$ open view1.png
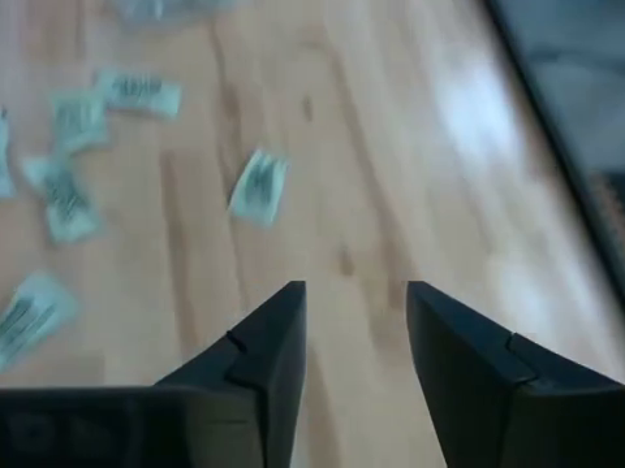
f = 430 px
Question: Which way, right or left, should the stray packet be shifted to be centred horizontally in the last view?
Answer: right

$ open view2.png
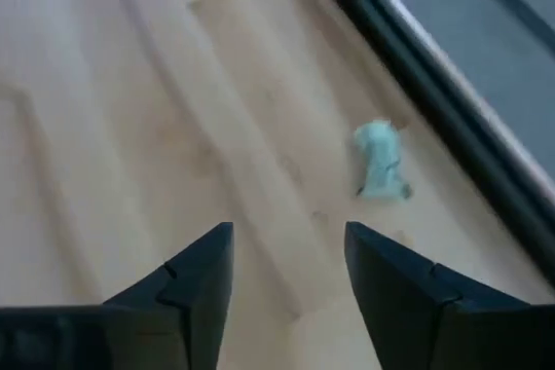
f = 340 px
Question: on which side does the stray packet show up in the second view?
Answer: right

